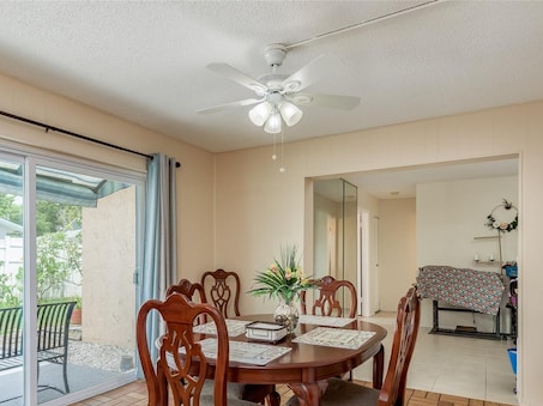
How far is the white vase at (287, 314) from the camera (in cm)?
240.6
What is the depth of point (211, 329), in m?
2.52
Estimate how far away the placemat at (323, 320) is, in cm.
280.7
